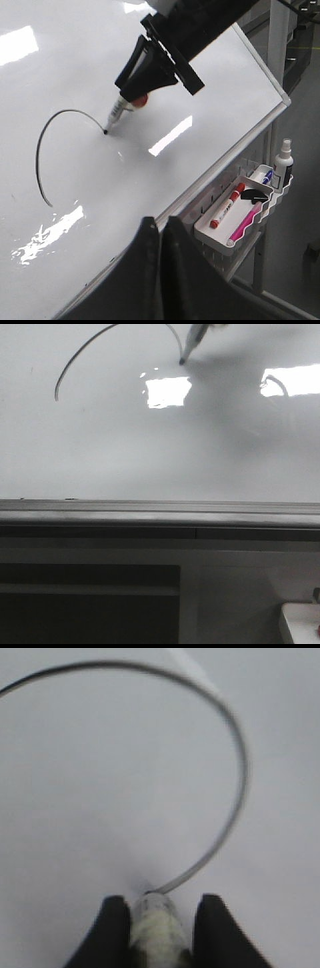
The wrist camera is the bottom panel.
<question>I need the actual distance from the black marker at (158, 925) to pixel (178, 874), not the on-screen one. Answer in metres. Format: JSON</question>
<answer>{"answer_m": 0.102}</answer>
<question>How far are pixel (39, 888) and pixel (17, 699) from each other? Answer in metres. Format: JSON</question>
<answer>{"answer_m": 0.084}</answer>
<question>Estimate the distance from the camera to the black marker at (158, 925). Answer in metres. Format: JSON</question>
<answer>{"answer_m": 0.085}</answer>
